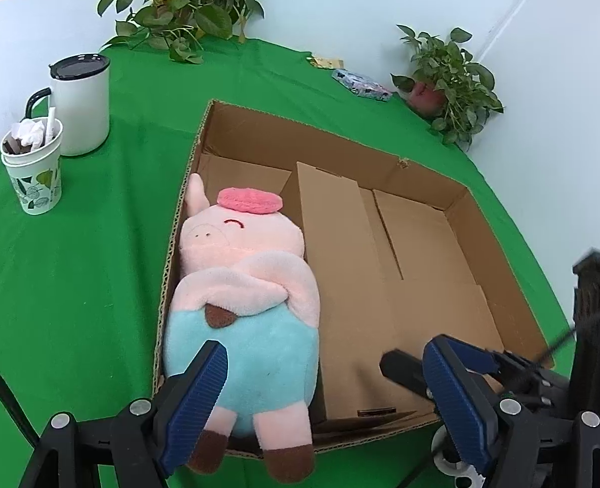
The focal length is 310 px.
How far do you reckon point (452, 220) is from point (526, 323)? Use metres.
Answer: Straight line: 0.234 metres.
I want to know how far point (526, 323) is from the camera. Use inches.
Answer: Its depth is about 13.6 inches.
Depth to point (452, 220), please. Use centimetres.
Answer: Around 51.3 centimetres.
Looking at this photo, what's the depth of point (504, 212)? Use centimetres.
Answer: I'd say 77.9 centimetres.
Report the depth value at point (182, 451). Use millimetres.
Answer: 67 millimetres or so.
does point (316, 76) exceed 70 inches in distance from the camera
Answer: no
